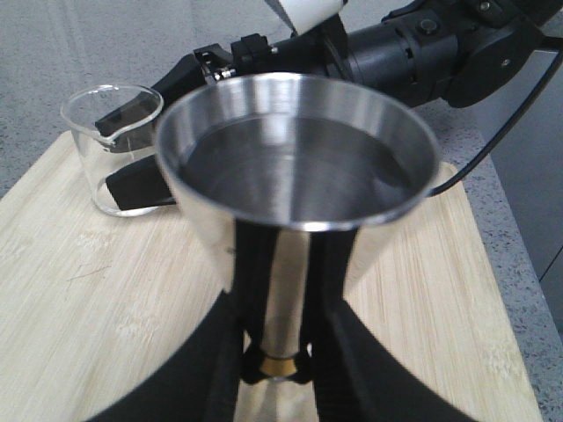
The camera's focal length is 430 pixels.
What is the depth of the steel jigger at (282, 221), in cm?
10.2
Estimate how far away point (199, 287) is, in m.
0.21
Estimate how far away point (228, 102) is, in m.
0.09
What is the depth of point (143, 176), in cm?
22.3
